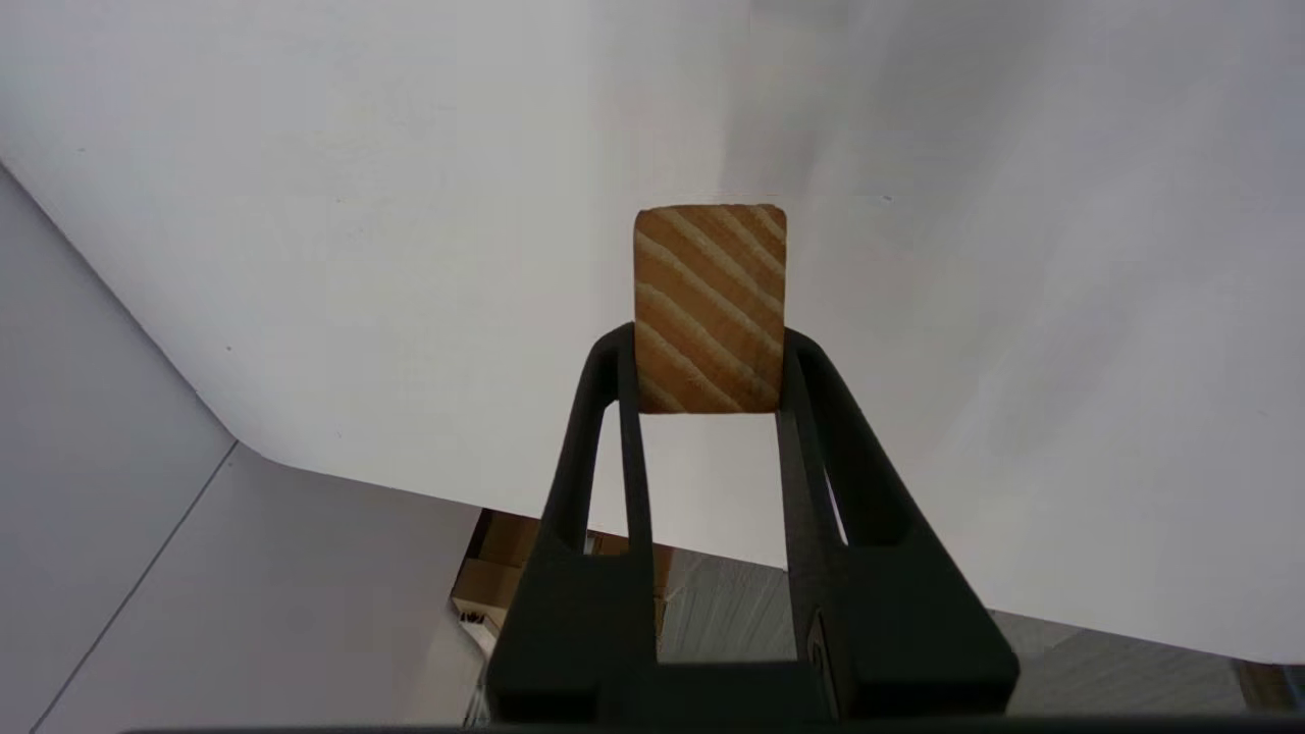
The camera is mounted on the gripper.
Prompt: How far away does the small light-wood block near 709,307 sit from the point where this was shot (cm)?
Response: 10.9 cm.

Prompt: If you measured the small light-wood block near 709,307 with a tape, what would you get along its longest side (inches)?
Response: I make the small light-wood block near 709,307 about 1.4 in.

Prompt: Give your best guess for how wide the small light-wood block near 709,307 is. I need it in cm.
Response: It's about 2.5 cm across.

